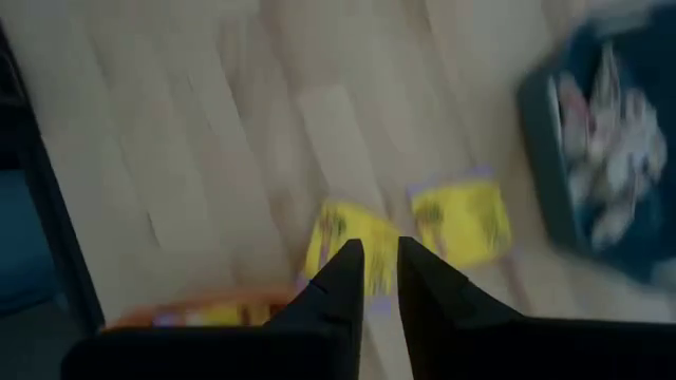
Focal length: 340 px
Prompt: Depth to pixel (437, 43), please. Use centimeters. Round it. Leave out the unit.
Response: 30

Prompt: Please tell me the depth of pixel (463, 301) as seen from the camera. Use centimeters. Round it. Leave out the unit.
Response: 6

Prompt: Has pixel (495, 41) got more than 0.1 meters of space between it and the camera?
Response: yes

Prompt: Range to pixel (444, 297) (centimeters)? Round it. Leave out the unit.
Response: 7

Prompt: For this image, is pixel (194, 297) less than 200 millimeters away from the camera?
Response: no

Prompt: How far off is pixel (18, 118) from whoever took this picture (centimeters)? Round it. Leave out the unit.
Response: 26

